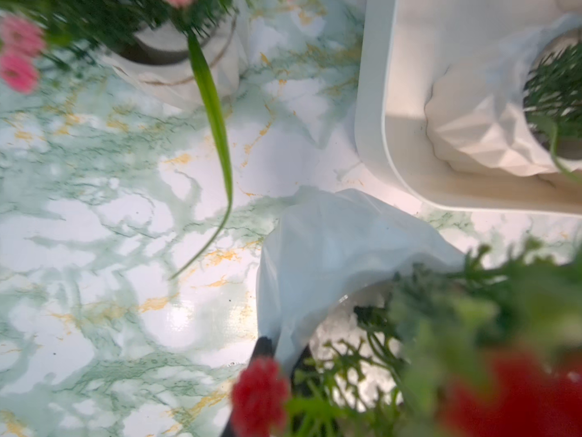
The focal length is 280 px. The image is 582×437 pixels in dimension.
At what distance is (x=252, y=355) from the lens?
8.7 cm

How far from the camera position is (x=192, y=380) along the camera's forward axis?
0.253 metres

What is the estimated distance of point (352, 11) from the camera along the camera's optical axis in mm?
210

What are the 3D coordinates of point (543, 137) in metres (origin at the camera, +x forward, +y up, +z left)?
(0.163, 0.044, -0.144)

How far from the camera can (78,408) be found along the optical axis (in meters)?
0.245

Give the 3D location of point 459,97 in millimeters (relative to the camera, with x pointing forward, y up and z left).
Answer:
(189, 78, -114)

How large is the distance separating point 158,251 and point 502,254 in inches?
12.33

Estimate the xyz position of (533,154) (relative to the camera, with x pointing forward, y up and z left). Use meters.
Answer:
(0.163, 0.035, -0.138)

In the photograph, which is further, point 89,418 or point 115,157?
point 89,418

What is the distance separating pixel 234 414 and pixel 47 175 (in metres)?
0.239

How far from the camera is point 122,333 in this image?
0.777ft

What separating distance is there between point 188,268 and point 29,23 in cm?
19.1

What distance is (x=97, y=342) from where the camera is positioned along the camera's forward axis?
0.773ft

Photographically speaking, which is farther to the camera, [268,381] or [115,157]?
[115,157]

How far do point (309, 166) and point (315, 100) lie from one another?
0.050 m

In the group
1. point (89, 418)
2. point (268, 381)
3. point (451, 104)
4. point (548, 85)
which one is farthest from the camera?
point (89, 418)

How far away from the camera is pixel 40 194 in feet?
0.677

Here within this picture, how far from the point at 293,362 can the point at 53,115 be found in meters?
0.244

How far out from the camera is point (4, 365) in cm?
22.9

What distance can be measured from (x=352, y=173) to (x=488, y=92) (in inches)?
3.98

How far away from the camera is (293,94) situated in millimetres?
216

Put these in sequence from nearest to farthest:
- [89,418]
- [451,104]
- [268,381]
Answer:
[268,381], [451,104], [89,418]

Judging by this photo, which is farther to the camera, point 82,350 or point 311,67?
point 82,350
